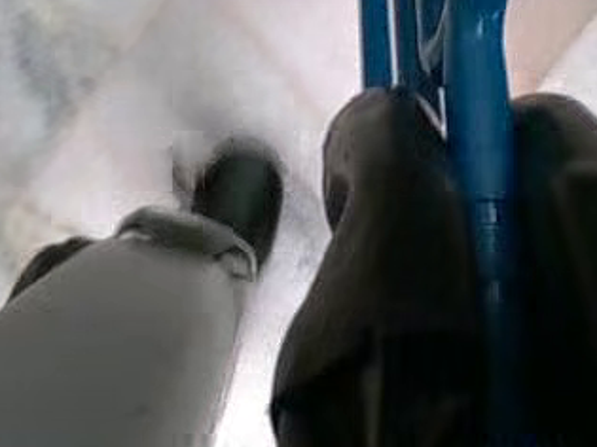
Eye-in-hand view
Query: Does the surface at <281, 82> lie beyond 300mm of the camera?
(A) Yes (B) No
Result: A
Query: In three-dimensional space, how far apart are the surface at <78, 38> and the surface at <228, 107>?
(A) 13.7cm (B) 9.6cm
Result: A
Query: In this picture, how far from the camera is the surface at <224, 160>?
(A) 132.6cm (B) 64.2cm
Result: B
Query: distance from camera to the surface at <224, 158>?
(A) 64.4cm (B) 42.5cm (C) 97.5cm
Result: A
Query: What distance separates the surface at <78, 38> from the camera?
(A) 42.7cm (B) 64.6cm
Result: B
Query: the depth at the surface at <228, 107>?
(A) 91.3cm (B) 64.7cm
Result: B
